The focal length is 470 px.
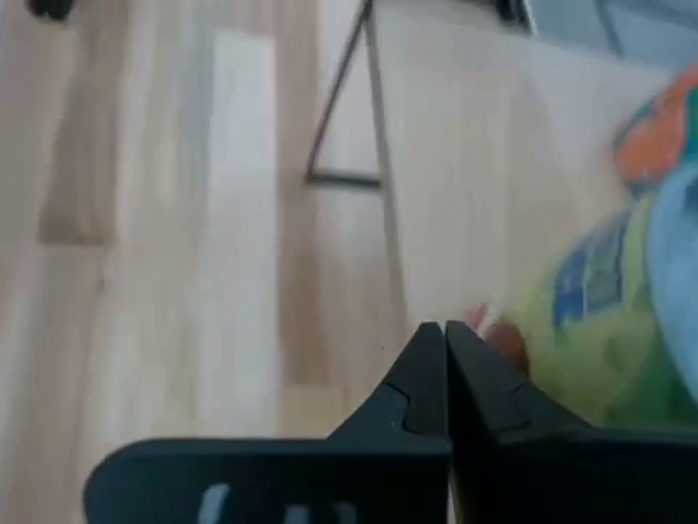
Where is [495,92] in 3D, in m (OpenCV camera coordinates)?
(0.060, -0.069, 0.188)

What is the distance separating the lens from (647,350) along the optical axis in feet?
0.267

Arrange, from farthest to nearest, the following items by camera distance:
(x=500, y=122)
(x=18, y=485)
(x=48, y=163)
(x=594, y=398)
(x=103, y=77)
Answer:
(x=103, y=77) → (x=48, y=163) → (x=18, y=485) → (x=500, y=122) → (x=594, y=398)

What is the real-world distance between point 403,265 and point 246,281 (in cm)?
16.3

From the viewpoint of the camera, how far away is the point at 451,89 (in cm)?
18.3

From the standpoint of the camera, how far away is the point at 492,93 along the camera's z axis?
0.188 meters

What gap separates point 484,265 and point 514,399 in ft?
0.304

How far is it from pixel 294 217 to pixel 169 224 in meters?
0.076

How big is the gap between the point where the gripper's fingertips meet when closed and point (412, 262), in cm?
4.5

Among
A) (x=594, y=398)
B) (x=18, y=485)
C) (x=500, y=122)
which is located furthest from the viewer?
(x=18, y=485)

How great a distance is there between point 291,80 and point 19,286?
22.1cm

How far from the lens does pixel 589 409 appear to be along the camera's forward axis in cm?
9.4

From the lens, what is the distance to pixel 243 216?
30.7cm

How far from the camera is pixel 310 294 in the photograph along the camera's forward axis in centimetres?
29.6

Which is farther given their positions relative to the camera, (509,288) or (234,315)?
(234,315)

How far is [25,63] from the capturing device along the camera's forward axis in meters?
0.314

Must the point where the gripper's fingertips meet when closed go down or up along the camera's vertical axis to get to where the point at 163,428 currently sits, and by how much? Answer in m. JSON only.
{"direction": "down", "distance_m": 0.067}

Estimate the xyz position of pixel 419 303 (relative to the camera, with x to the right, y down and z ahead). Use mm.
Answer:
(22, 13, 144)

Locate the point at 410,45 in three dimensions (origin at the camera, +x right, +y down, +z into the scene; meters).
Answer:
(0.025, -0.086, 0.186)

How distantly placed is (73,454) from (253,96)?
0.811 ft

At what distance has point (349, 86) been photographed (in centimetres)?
37.3

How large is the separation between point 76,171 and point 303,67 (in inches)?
6.91

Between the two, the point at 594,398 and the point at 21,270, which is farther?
the point at 21,270

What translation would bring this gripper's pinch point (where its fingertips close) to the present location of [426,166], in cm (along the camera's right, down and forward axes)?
(0.8, -5.3, 5.7)

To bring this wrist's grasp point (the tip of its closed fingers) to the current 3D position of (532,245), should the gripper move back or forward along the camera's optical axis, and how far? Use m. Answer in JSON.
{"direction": "forward", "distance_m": 0.056}

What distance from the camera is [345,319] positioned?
0.296 meters

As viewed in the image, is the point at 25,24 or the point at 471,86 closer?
the point at 471,86
